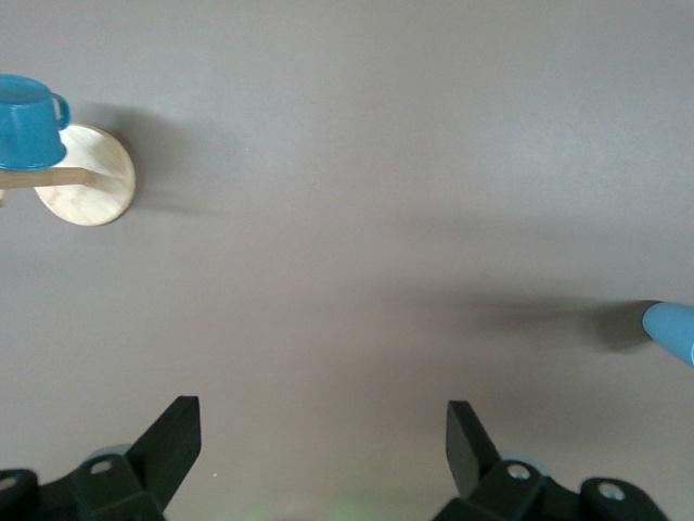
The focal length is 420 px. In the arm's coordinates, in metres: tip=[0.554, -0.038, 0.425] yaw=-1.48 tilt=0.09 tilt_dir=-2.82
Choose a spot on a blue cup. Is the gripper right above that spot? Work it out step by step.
Blue cup: pixel (33, 124)
Going straight down, the gripper lands at: (336, 255)
Offset right in the picture ≈ -0.285 m
Offset up in the picture ≈ 0.158 m
Picture right, in the arm's axes = (cos(yaw), sin(yaw)) = (cos(-1.48), sin(-1.48)) = (0.091, -0.996)
Picture up, in the arm's axes = (-sin(yaw), cos(yaw)) = (0.996, 0.091)
Move = offset right × picture right + offset up × picture up = -0.285 × (0.091, -0.996) + 0.158 × (0.996, 0.091) = (0.131, 0.298) m
Target = tip + move = (0.554, -0.038) + (0.131, 0.298) = (0.685, 0.260) m
Distance to move = √(0.131² + 0.298²) = 0.326 m
Lined up (within 0.02 m)? 0.326 ≥ 0.02, so no
